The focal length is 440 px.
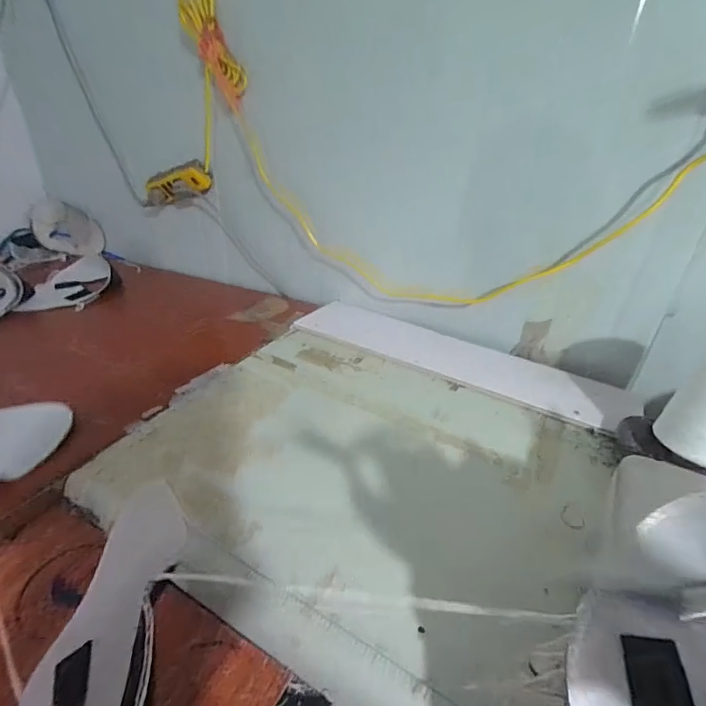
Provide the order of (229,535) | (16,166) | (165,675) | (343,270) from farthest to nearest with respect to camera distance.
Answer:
(16,166)
(343,270)
(229,535)
(165,675)

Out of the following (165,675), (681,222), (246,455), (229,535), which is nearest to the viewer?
(165,675)

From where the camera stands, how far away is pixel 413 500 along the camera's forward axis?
1.775ft

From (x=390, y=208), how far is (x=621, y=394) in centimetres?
54.9

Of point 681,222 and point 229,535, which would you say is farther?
point 681,222

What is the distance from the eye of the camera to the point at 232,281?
111.5cm

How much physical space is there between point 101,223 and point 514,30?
112.0cm

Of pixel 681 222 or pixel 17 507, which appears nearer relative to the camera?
pixel 17 507

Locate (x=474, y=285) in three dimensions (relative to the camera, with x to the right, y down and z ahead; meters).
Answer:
(0.246, -0.136, 0.892)

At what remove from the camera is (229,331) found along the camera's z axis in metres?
0.88

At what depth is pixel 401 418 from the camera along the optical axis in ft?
2.15

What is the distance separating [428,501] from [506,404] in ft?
0.79

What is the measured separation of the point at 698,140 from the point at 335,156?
0.58 metres

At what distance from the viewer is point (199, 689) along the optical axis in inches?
15.48

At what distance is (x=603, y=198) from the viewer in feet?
2.44

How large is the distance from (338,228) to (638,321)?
0.57 meters

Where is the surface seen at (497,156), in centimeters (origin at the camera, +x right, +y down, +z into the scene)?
(26.6, -36.1, 81.0)

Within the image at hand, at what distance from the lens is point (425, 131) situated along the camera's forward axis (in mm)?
829

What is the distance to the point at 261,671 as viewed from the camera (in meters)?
0.41

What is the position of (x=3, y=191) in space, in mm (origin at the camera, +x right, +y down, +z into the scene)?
(-958, -444, 1207)

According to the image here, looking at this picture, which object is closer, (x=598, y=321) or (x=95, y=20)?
(x=598, y=321)

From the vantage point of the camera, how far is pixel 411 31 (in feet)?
2.51

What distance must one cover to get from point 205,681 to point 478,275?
0.77 m
